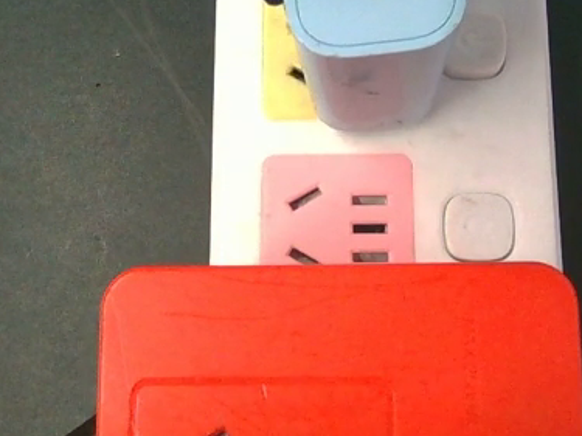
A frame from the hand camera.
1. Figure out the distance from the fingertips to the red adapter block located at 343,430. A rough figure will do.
About 1 in.
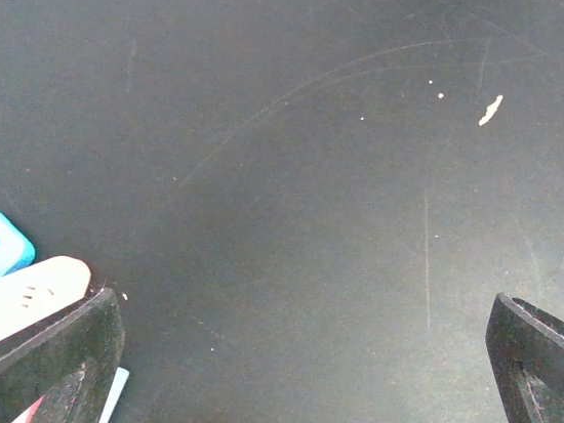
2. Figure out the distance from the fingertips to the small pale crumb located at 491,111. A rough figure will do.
About 14 in.
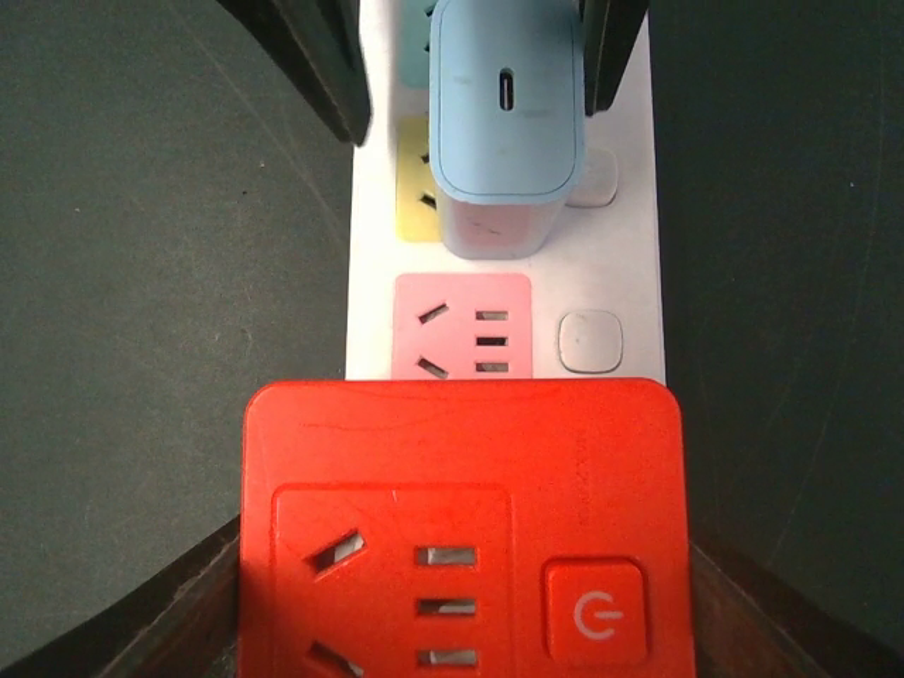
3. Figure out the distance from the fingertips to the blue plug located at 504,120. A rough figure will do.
About 3 in.
